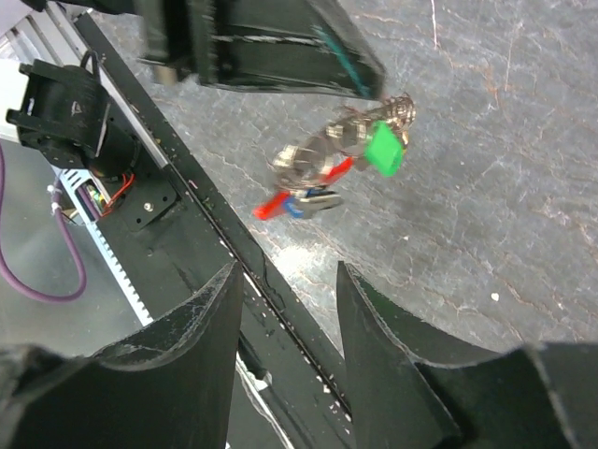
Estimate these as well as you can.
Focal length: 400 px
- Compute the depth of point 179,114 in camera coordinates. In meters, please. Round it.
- About 0.50 m.
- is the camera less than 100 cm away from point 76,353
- Yes
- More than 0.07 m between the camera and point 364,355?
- Yes
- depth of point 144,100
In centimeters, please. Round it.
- The camera is 52 cm from point 144,100.
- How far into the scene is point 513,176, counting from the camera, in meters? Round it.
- Somewhere near 0.40 m.
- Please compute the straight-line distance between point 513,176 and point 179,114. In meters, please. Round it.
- Around 0.39 m, point to point.
